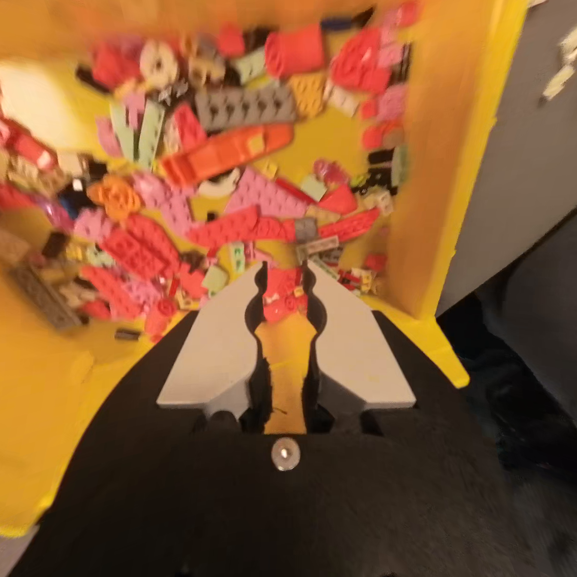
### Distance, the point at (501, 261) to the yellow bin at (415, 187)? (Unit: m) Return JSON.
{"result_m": 0.176}

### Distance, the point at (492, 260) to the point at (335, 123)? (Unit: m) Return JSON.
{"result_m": 0.225}

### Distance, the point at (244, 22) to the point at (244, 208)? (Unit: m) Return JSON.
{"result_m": 0.081}

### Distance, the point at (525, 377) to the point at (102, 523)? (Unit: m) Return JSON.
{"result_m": 1.713}

